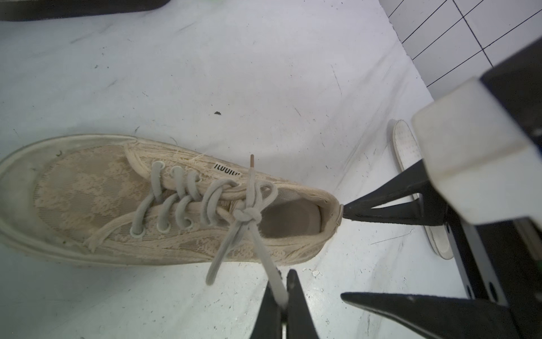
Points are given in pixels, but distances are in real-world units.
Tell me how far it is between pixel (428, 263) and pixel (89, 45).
50.3 centimetres
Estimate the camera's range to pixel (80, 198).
12.1 centimetres
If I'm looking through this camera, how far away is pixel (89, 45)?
18.6 centimetres
